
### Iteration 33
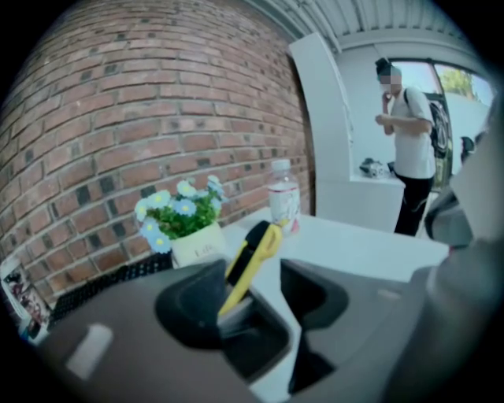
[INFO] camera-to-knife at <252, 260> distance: 11 cm.

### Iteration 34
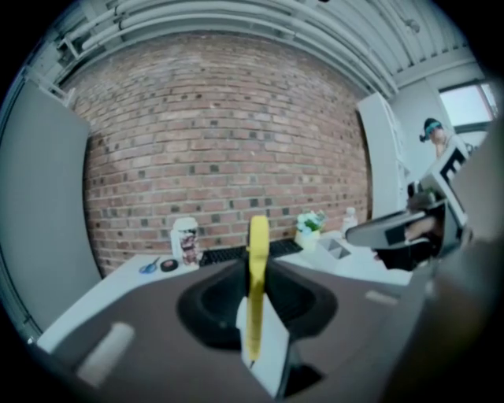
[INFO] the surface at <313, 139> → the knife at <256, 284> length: 84 cm.
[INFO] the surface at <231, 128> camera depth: 53 cm.
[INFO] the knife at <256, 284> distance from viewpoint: 10 cm.
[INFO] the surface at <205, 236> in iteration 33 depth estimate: 22 cm.
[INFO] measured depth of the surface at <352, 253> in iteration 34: 31 cm.
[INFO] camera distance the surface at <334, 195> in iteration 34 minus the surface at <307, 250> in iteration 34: 24 cm.
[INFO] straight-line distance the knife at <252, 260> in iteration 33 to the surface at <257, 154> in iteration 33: 46 cm.
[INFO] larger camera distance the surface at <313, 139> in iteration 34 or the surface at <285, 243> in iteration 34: The surface at <313, 139> in iteration 34.
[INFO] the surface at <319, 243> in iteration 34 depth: 41 cm.
